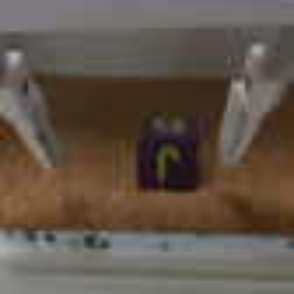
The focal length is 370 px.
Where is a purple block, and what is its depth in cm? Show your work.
Pixel: (166, 145)
Edge pixels: (138, 152), (194, 152)
Size in the image = 194 - 138 = 56 px
Real size ≈ 3.1 cm
Distance = focal length · real size / size in the image = 370 · 3.1 / 56 = 20.5 cm
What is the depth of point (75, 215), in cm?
19.6
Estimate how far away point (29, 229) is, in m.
0.187
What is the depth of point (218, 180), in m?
0.230
